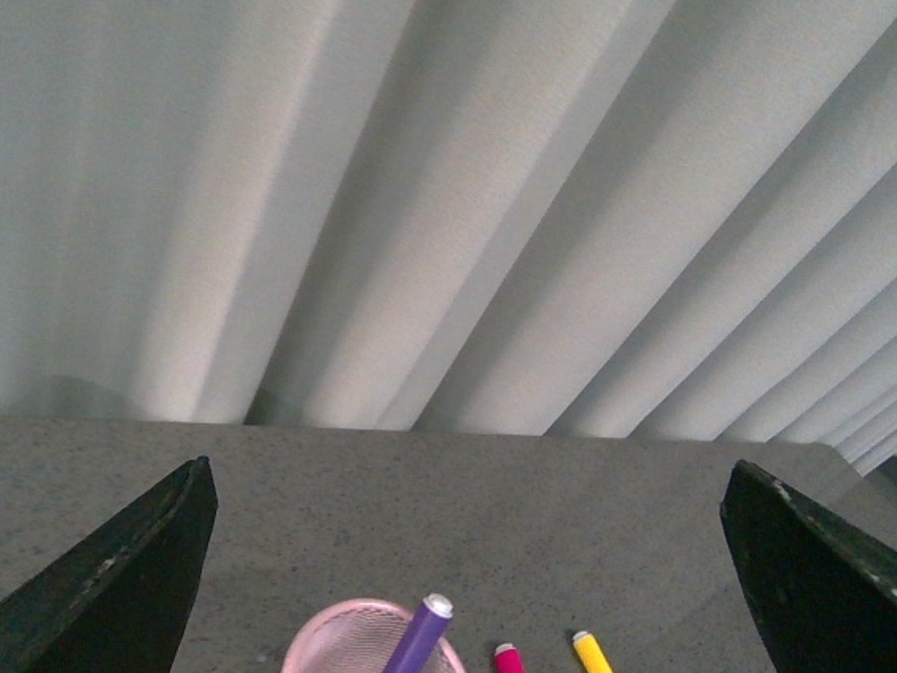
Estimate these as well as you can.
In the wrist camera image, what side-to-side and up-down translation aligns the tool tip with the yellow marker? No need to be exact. 12 cm to the right, 35 cm down
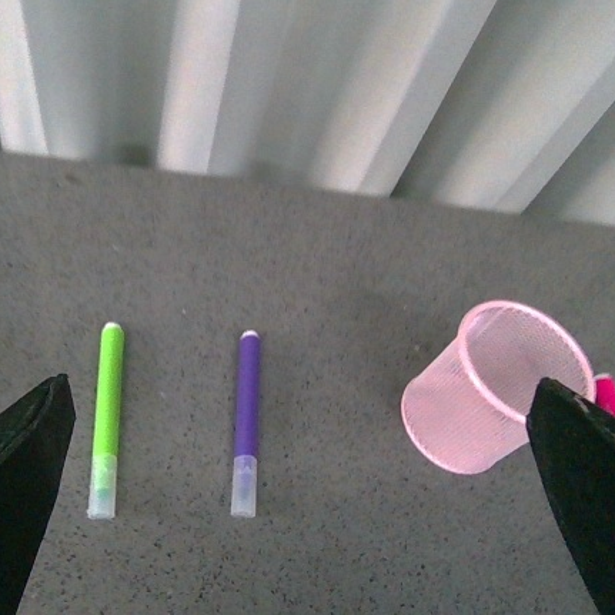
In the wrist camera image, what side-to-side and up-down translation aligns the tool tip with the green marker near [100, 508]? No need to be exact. 9 cm to the left, 21 cm down
